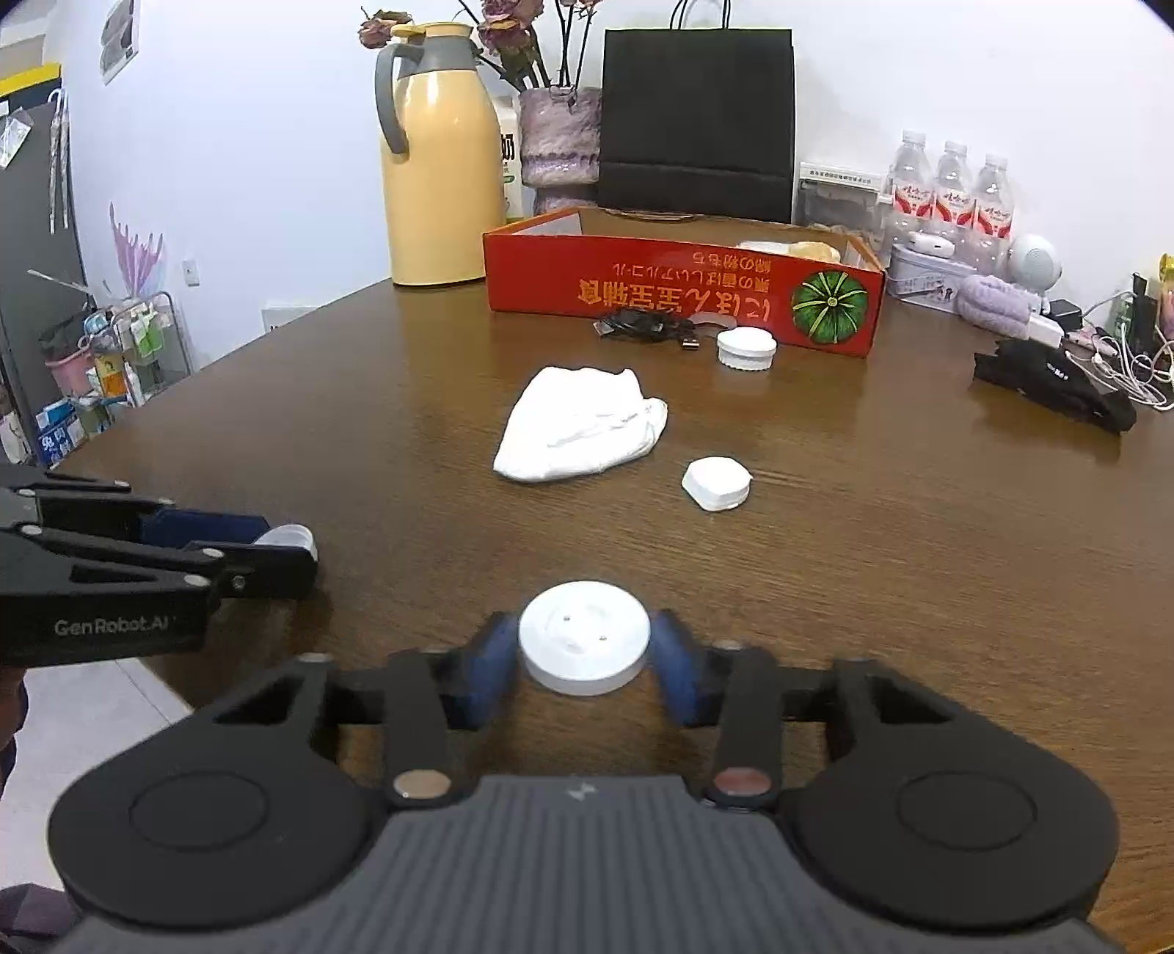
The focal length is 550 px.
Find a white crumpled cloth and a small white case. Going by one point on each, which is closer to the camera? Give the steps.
White crumpled cloth: at (579, 434), depth ~ 25.4 cm
Small white case: at (717, 483), depth ~ 22.2 cm
Depths: 22.2 < 25.4
Closer to the camera: small white case
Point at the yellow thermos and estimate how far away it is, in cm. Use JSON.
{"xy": [439, 161], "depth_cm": 47.3}
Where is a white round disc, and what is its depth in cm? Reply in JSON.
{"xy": [585, 635], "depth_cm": 14.7}
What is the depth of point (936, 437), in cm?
27.6
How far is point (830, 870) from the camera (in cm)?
4.0
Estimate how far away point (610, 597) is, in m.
0.158
